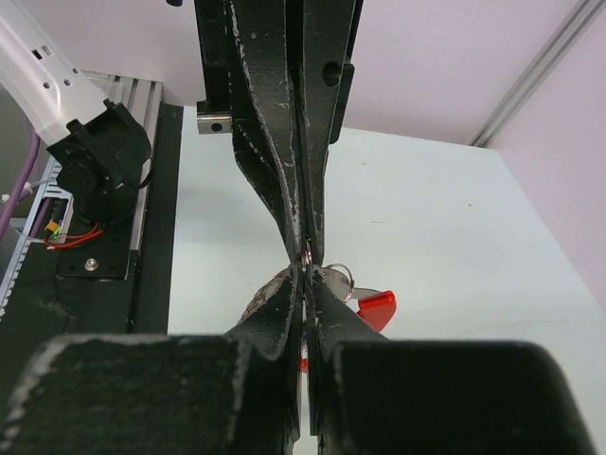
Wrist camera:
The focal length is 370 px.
What is the true 3D distance from pixel (541, 256) to pixel (340, 63) (inches)? No need to be exact. 27
Kindly provide the distance between pixel (543, 116) and pixel (461, 355). [inches] No need to be exact. 36
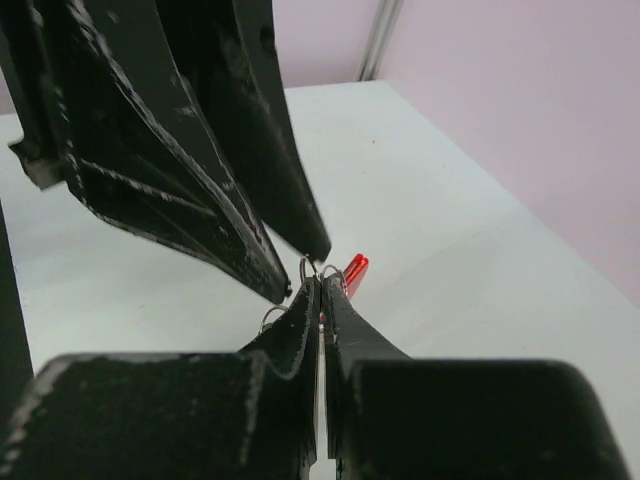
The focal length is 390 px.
What is the true 3D distance from pixel (481, 121) to pixel (175, 190) (inches)? No need to be exact. 27
Kindly provide the distance between pixel (343, 250) and pixel (114, 232). [inches] No need to be exact. 11
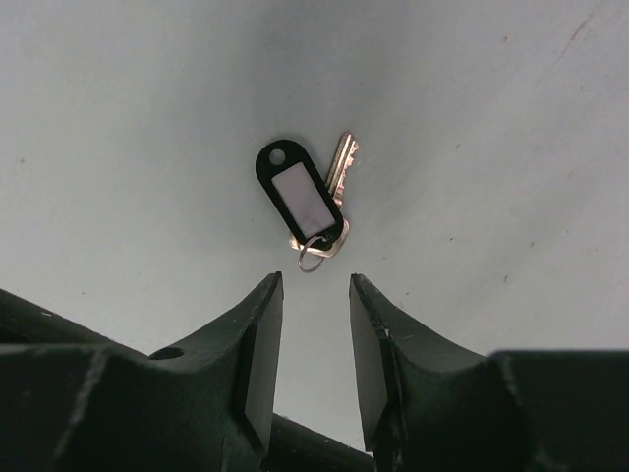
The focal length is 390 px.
What is the true 3D distance from pixel (487, 202) to pixel (510, 328) (inches)? No need to be exact. 3
Kindly provide the distance between pixel (142, 188) and pixel (350, 33). [inches] No need to be exact. 4
